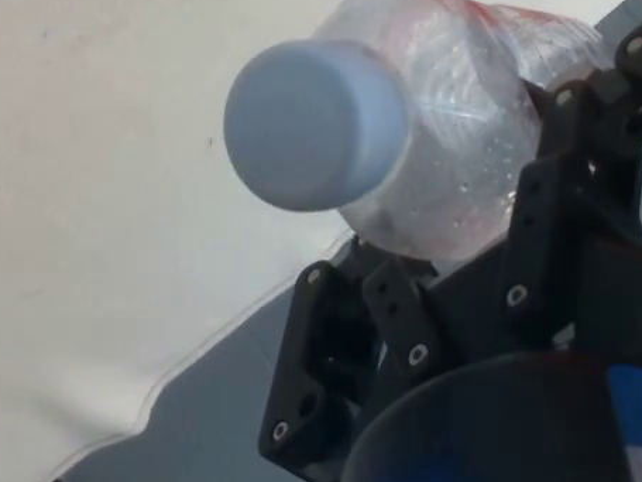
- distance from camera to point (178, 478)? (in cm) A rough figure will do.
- 138cm
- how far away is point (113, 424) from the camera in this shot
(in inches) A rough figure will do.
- 29in
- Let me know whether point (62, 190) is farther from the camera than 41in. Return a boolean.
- false
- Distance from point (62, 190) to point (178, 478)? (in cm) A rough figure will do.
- 102cm
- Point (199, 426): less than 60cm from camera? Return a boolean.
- false
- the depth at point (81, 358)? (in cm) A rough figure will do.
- 61cm
